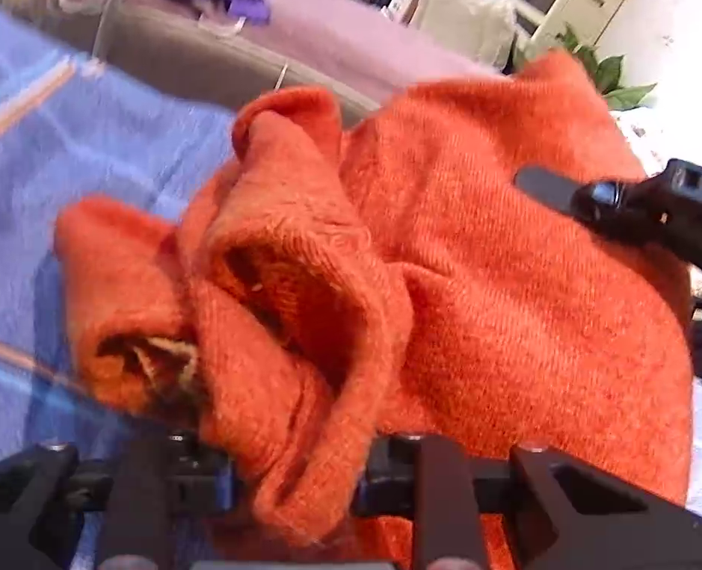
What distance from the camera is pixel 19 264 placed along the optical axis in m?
0.234

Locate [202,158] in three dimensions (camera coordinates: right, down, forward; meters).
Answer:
(-0.097, -0.085, 0.355)

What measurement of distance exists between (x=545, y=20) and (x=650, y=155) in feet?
3.548

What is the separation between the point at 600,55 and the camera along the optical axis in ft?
7.078

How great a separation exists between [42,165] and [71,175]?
0.018 meters

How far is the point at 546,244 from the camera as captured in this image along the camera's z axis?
0.182m

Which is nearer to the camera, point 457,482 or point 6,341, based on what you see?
point 457,482

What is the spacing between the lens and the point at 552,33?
7.094 ft

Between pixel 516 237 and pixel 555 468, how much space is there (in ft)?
0.341

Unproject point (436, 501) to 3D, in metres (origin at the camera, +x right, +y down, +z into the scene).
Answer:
(0.013, 0.032, 0.079)

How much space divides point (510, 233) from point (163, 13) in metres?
0.603

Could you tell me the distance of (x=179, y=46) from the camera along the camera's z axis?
0.607 m

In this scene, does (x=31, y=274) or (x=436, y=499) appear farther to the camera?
(x=31, y=274)

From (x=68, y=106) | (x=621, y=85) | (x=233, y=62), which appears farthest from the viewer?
(x=621, y=85)

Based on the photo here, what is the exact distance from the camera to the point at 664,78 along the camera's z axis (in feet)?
5.861

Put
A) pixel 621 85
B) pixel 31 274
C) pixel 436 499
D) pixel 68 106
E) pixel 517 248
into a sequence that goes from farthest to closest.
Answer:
1. pixel 621 85
2. pixel 68 106
3. pixel 31 274
4. pixel 517 248
5. pixel 436 499

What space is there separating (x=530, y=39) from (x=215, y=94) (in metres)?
1.871

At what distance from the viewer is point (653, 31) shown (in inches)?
74.70

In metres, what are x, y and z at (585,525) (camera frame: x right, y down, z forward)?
(0.035, 0.034, 0.071)

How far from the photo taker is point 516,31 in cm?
203.1

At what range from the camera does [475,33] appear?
2057 mm

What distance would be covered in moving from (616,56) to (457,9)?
28.19 inches
